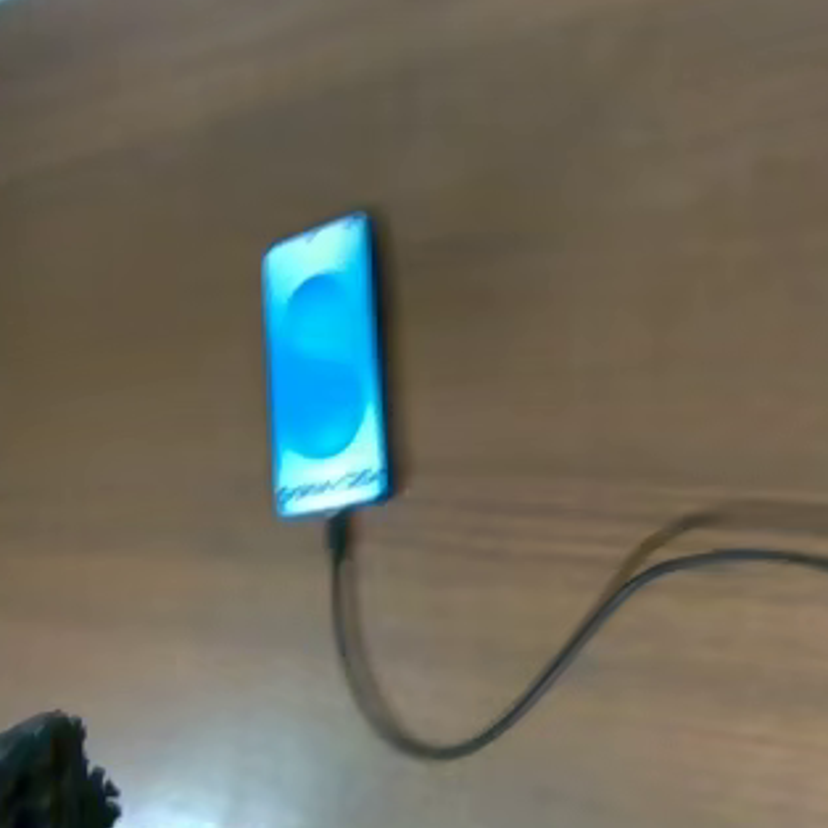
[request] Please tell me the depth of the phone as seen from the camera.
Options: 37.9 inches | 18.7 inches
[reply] 18.7 inches
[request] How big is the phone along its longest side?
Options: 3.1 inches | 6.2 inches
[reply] 6.2 inches
